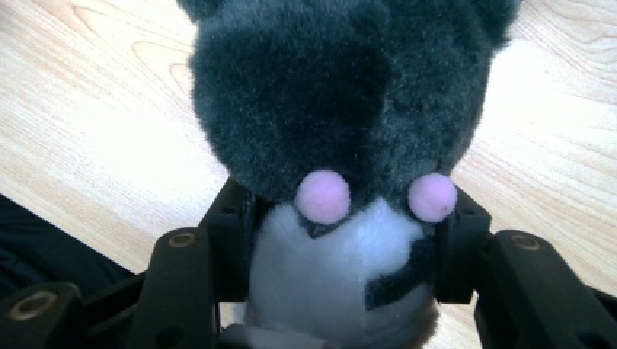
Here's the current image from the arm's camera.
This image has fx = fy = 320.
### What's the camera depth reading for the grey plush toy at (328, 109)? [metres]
roughly 0.068m

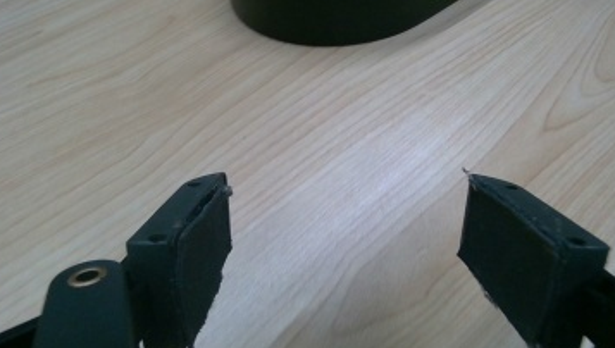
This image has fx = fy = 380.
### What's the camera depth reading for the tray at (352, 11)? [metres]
roughly 0.199m

